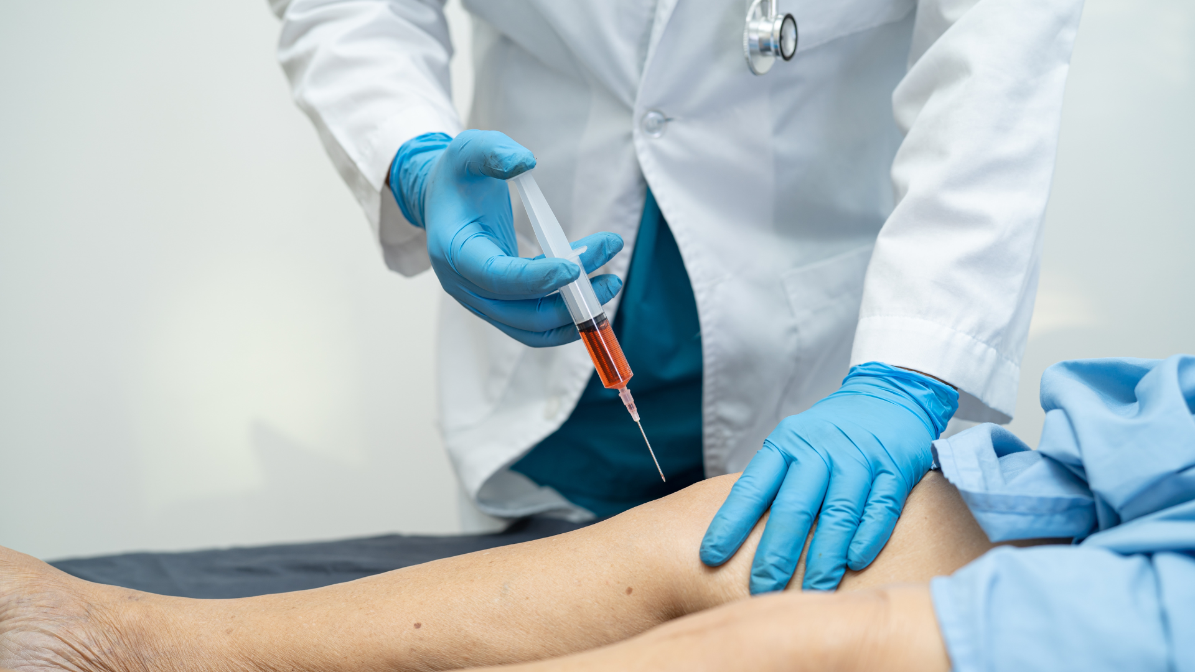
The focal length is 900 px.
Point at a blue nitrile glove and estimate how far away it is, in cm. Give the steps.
Position in the image: (833, 478)
Edges: (709, 565), (936, 381)
Span in pixels = √((936 - 709)² + (565 - 381)²) = 292 px
Physical span ≈ 14.8 cm
Depth = focal length · physical span / span in pixels = 900 · 14.8 / 292 = 45.6 cm
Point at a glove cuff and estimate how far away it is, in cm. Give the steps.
Position in the image: (912, 390)
Edges: (852, 366), (956, 410)
Span in pixels = √((956 - 852)² + (410 - 366)²) = 113 px
Physical span ≈ 6.5 cm
Depth = focal length · physical span / span in pixels = 900 · 6.5 / 113 = 51.8 cm
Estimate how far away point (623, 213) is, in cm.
68.0
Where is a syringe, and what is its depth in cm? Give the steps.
Position in the image: (582, 303)
Edges: (523, 173), (666, 480)
Span in pixels = √((666 - 523)² + (480 - 173)²) = 339 px
Physical span ≈ 19.3 cm
Depth = focal length · physical span / span in pixels = 900 · 19.3 / 339 = 51.2 cm
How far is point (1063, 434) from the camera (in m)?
0.389
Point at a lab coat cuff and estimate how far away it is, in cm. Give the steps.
Position in the image: (943, 363)
Edges: (859, 323), (1016, 396)
Span in pixels = √((1016 - 859)² + (396 - 323)²) = 173 px
Physical span ≈ 10.1 cm
Depth = focal length · physical span / span in pixels = 900 · 10.1 / 173 = 52.5 cm
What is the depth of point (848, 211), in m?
0.705
